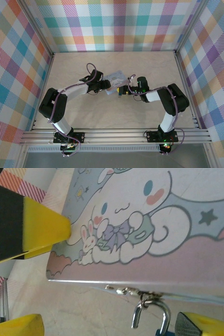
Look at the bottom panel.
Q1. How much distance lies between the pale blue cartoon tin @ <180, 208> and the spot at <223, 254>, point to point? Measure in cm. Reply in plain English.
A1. Straight line: 2.4 centimeters.

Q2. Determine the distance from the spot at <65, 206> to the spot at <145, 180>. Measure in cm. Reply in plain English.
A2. 10.0 centimeters

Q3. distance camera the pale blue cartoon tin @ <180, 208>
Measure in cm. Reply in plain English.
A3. The pale blue cartoon tin @ <180, 208> sits about 7.0 centimeters away.

